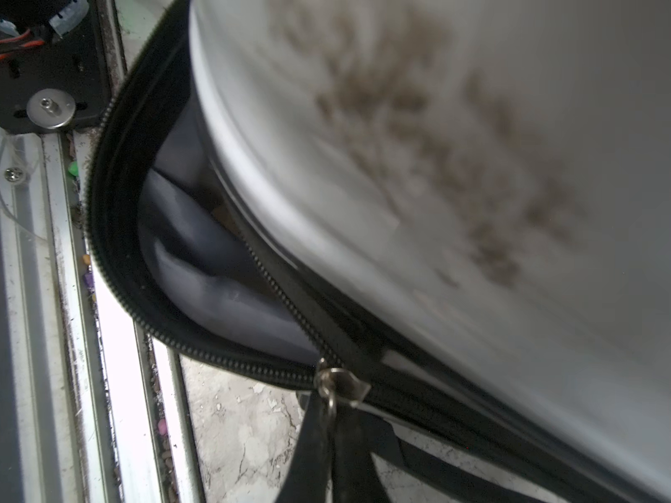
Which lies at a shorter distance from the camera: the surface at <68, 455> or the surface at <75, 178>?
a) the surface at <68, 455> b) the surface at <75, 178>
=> a
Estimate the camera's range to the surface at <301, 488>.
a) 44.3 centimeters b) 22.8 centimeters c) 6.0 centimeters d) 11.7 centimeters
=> c
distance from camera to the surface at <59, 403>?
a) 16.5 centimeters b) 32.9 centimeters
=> a
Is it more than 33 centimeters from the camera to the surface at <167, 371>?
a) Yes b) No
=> b
